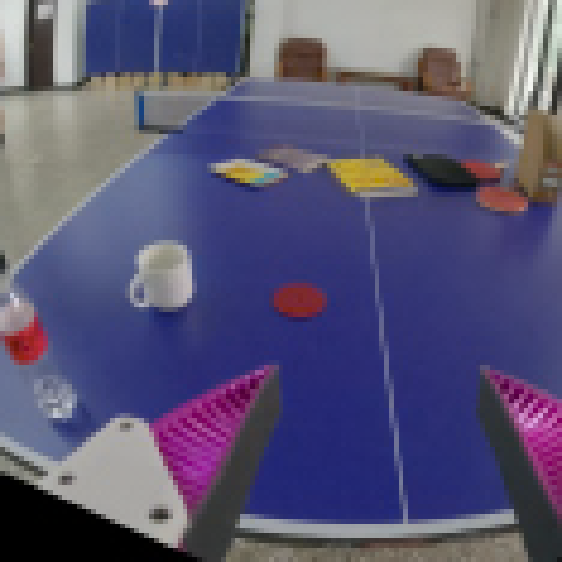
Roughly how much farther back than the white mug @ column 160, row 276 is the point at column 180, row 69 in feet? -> approximately 18.1 feet
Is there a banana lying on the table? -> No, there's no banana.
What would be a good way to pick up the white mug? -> By its handle, keeping it upright.
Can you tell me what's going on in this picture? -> A gripper with magenta ribbed fingers reaches over a blue ping-pong table holding a mug, a bottle, a red disc, some booklets and a few other items.
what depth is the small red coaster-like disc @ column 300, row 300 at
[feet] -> approximately 2.4 feet
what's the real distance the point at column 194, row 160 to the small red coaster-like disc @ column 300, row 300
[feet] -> approximately 2.5 feet
